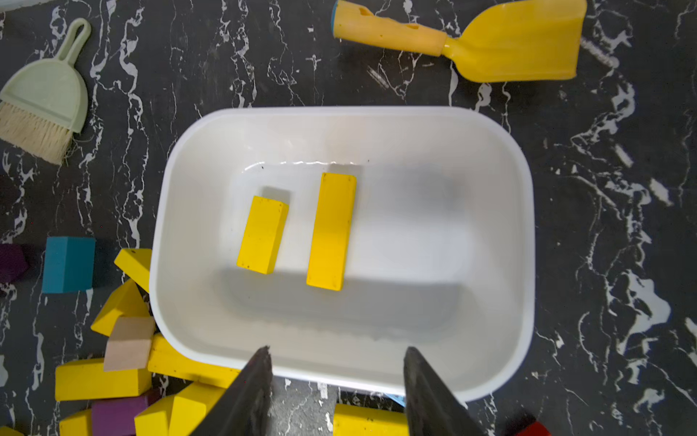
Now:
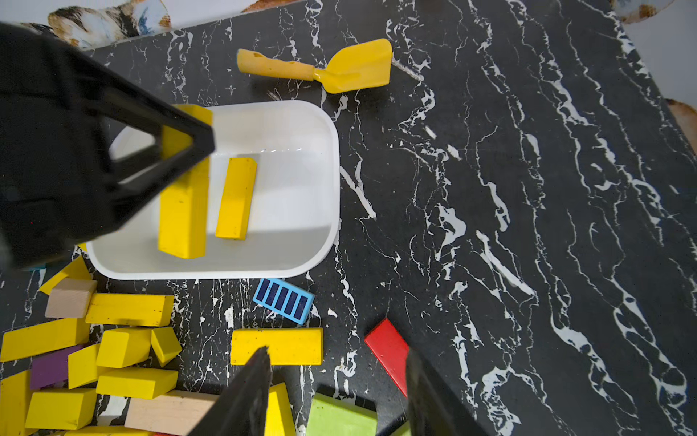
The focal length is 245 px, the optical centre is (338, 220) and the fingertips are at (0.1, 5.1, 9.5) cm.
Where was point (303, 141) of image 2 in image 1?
[437, 160]
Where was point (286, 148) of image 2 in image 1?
[401, 163]
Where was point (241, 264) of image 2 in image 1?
[337, 322]
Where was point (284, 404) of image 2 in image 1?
out of view
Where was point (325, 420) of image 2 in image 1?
out of view
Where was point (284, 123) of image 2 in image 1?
[418, 135]
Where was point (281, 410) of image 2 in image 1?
out of view
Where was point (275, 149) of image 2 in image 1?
[384, 161]
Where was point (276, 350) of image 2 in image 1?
out of view
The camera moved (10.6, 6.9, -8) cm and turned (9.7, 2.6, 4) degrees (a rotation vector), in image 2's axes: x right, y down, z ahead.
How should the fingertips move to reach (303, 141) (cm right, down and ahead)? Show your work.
In image 1: (437, 160)
Lens distortion: small
Without the rotation = (437, 160) rotated by (-9.7, -2.6, -4) degrees = (419, 197)
Shift in x = 419 - 303 = 116 px
Pixels from centre = 419 - 338 = 81 px
Depth = (focal length × move right - pixels from centre × move ahead) / shift = (245 × 10.6 - 81 × (-8)) / 116 = (2597 - (-648)) / 116 = 3245 / 116 = 28.0 cm
Right of the camera ≈ -3.9 cm
Down from the camera ≈ -8.5 cm
Offset = (right, down, depth) - fingertips = (-3.9, -8.5, 28.0) - (0.1, 5.1, 9.5) = (-4.0, -13.6, 18.5) cm
If I closed now, would that point be between the fingertips? no
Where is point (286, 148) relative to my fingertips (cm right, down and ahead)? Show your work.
In image 1: (401, 163)
Lens distortion: small
Without the rotation = (401, 163) rotated by (-9.7, -2.6, -4) degrees = (385, 202)
Shift in x = 385 - 286 = 99 px
Pixels from centre = 385 - 338 = 47 px
Depth = (focal length × move right - pixels from centre × move ahead) / shift = (245 × 10.6 - 47 × (-8)) / 99 = (2597 - (-376)) / 99 = 2973 / 99 = 30.0 cm
Right of the camera ≈ -6.3 cm
Down from the camera ≈ -8.3 cm
Offset = (right, down, depth) - fingertips = (-6.3, -8.3, 30.0) - (0.1, 5.1, 9.5) = (-6.4, -13.4, 20.5) cm
If I closed now, would that point be between the fingertips? no
